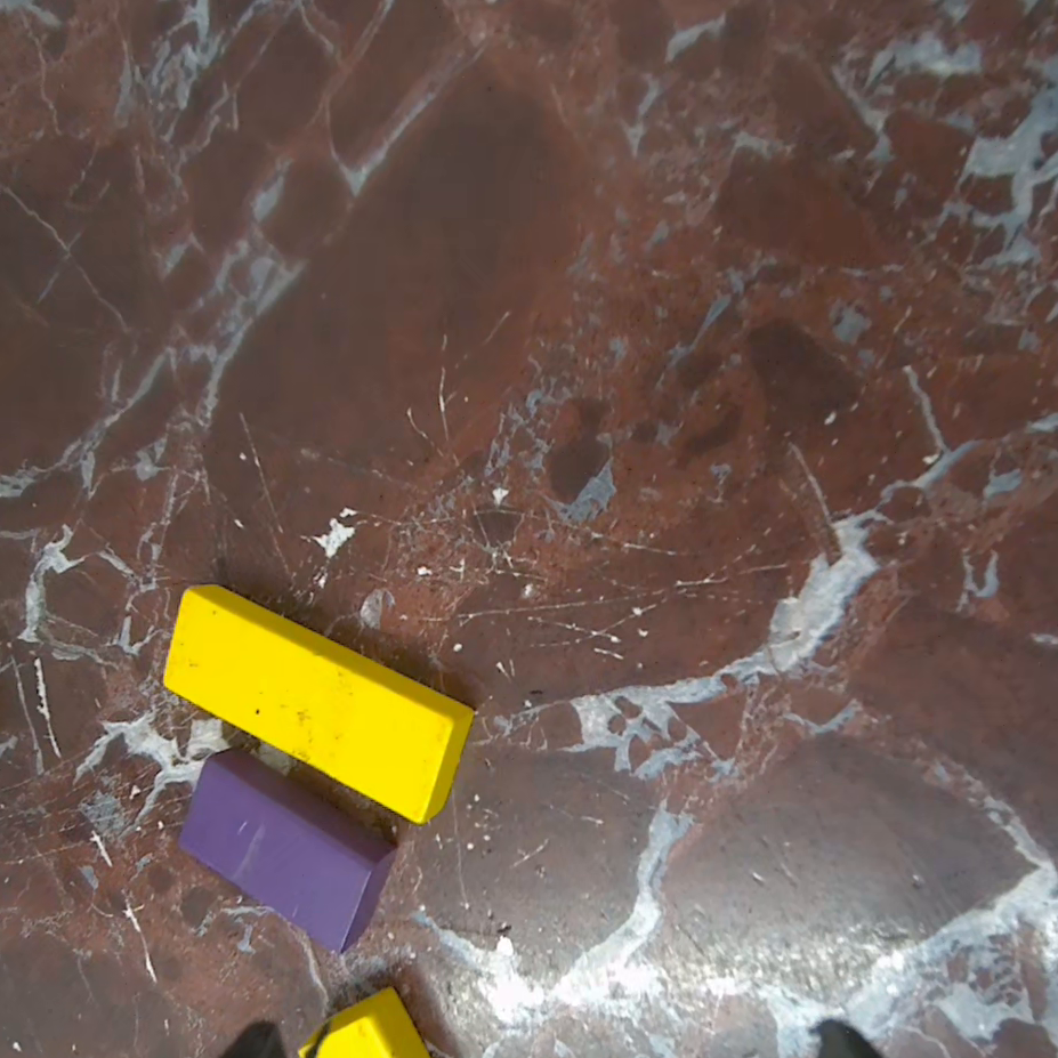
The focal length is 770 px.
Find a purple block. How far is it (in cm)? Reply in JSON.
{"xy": [267, 837], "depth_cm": 22.5}
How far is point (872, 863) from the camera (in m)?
0.189
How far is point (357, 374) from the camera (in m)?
0.217
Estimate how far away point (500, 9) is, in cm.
19.5
